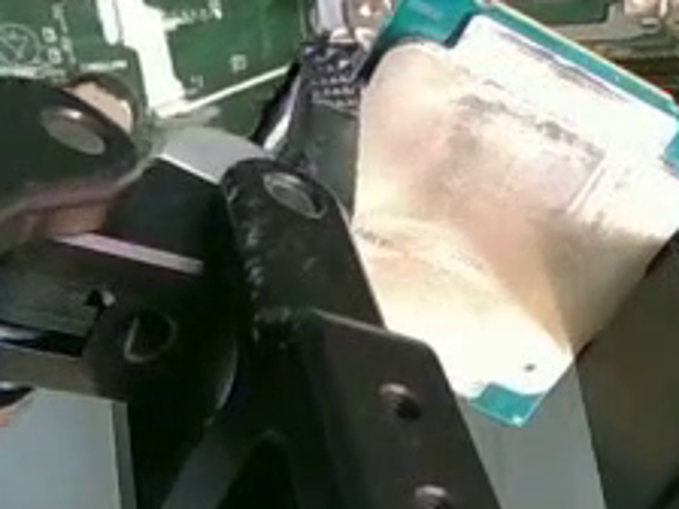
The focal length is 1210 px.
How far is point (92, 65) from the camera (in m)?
0.327
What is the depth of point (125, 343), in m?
0.107
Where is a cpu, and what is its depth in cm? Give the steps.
Location: (513, 204)
Edge pixels: (359, 129), (632, 285)
Size in pixels = √((632 - 359)² + (285 - 129)²) = 314 px
Physical size ≈ 4.0 cm
Depth = focal length × physical size / size in pixels = 1210 × 4.0 / 314 = 15.4 cm
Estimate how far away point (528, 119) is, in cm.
13.9
